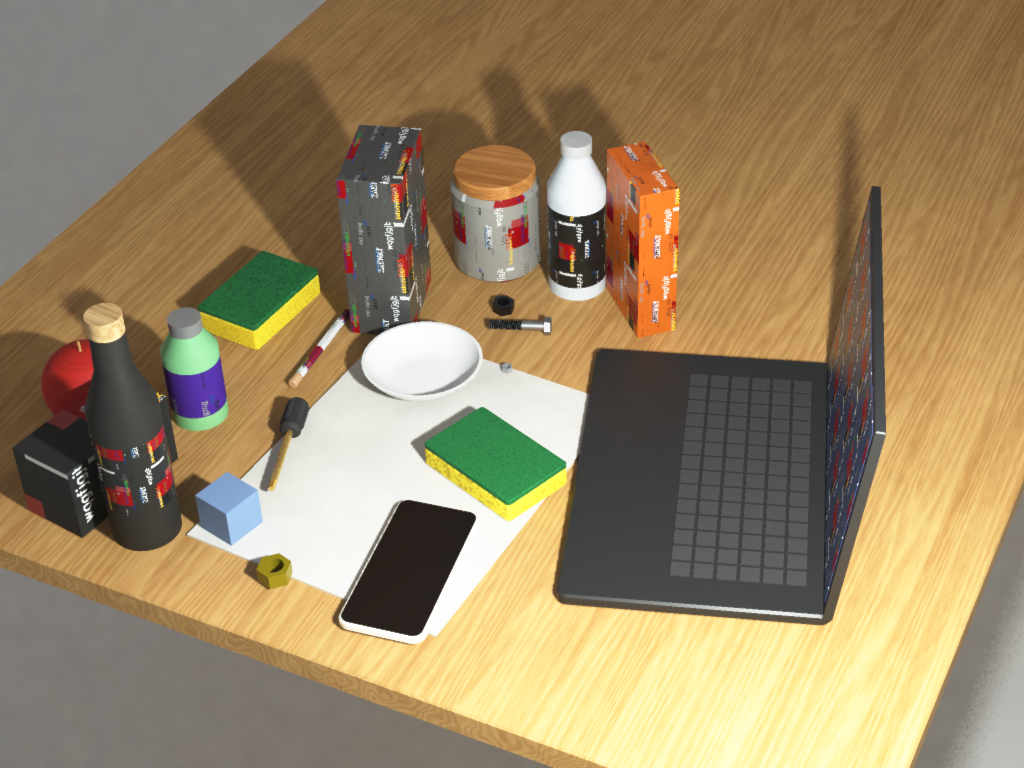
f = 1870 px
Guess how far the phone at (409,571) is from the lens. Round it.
Approximately 5 feet
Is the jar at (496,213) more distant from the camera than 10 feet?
No
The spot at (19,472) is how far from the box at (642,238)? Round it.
Approximately 2 feet
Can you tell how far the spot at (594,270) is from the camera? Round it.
Approximately 6 feet
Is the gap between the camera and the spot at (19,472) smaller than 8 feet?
Yes
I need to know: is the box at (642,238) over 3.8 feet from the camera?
Yes
